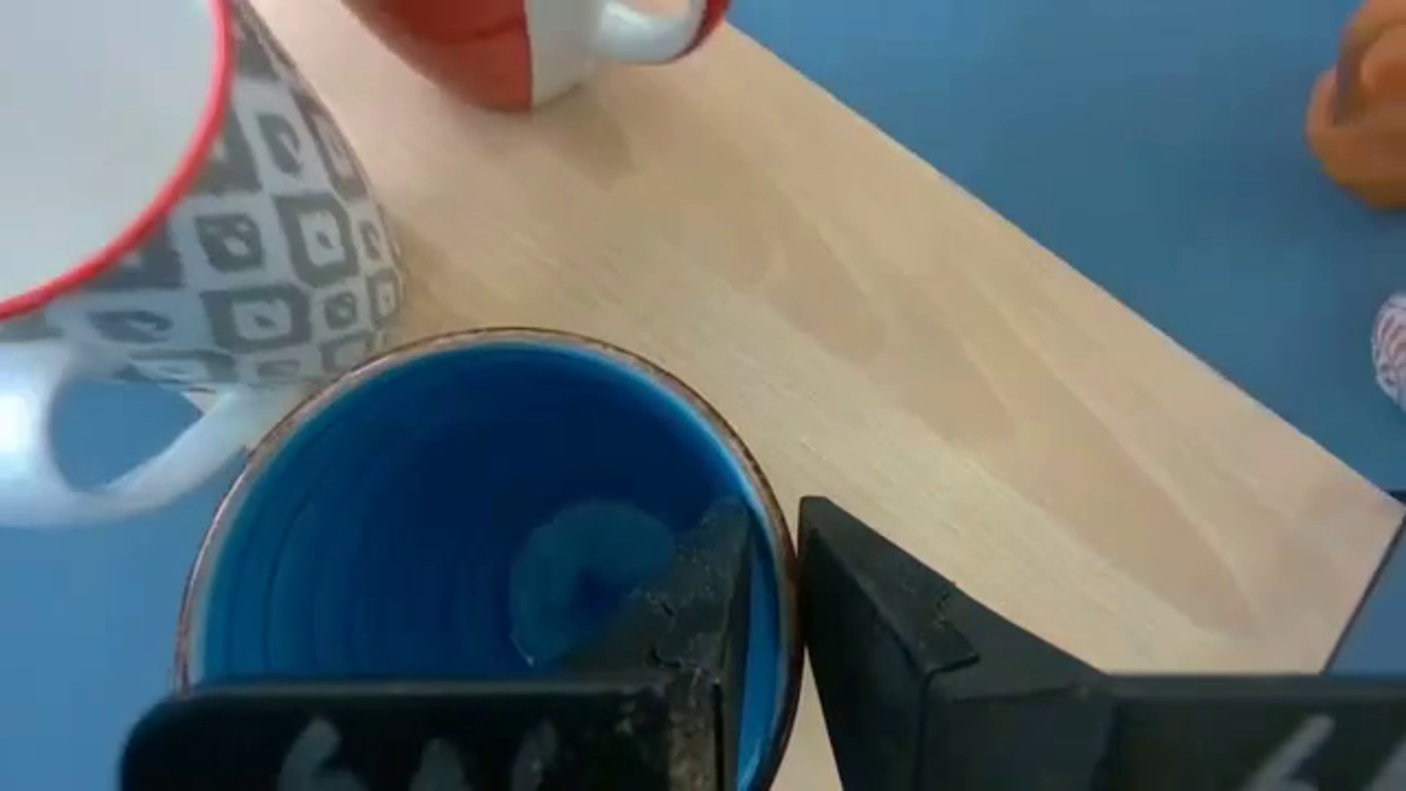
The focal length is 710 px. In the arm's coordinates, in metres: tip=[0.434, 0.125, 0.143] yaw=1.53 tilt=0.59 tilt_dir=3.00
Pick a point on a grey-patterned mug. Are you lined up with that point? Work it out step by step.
Grey-patterned mug: at (152, 220)
Where the gripper would land: (724, 548)
Gap right in the picture ≈ -0.094 m
Gap up in the picture ≈ 0.045 m
Picture right, in the arm's axes = (cos(yaw), sin(yaw)) = (cos(1.53), sin(1.53)) = (0.041, 0.999)
Picture up, in the arm's axes = (-sin(yaw), cos(yaw)) = (-0.999, 0.041)
Move = gap right × picture right + gap up × picture up = -0.094 × (0.041, 0.999) + 0.045 × (-0.999, 0.041) = (-0.049, -0.092) m
Goal = tip + move = (0.434, 0.125) + (-0.049, -0.092) = (0.385, 0.033) m
Length of the move = √((-0.049)² + (-0.092)²) = 0.104 m
Lined up (within 0.02 m)? 0.104 ≥ 0.02, so no
